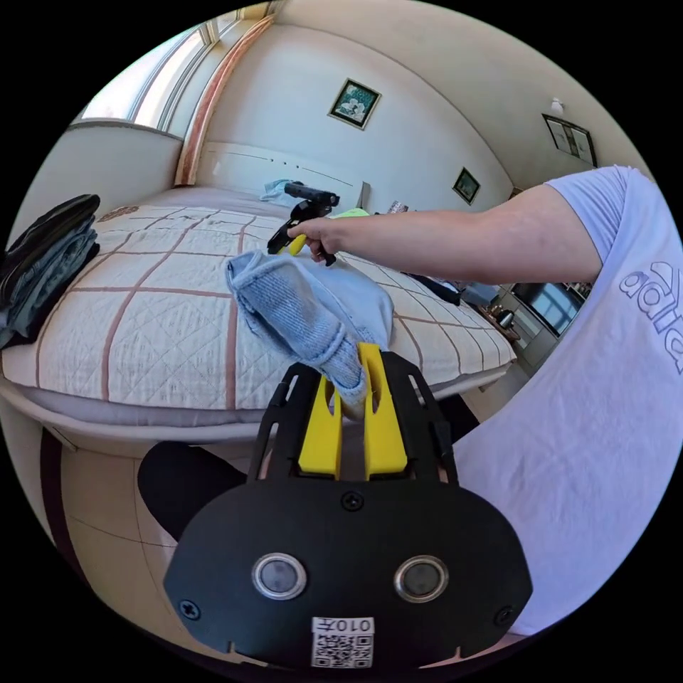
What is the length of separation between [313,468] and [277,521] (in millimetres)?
23

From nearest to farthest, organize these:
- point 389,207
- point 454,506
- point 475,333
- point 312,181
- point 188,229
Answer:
point 454,506 → point 188,229 → point 475,333 → point 312,181 → point 389,207

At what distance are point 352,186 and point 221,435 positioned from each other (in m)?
2.998

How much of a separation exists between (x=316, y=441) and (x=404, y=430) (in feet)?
0.112

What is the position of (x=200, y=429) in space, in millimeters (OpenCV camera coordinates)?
(-236, 134, 264)

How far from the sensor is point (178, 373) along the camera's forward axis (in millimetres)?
223

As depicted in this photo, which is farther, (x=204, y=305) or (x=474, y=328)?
(x=474, y=328)

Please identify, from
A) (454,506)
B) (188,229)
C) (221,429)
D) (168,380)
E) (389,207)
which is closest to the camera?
(454,506)

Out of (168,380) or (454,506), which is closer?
(454,506)

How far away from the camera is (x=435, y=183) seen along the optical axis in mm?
2380

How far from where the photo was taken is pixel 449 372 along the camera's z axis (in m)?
0.548

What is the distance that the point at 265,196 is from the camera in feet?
5.016

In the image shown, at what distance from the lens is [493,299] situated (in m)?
3.502

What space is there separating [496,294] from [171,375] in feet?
16.476

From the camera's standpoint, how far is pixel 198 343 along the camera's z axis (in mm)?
250

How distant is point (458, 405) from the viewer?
62.9cm

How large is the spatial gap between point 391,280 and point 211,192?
189.7cm

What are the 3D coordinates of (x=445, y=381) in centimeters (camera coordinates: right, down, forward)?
(29.7, 9.7, 53.2)

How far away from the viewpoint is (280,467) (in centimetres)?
6.0

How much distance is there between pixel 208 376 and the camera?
0.803ft

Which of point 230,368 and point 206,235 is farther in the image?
point 206,235

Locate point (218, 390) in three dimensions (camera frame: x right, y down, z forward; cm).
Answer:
(-18.0, 6.2, 25.2)

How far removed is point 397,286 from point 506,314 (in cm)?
262.1
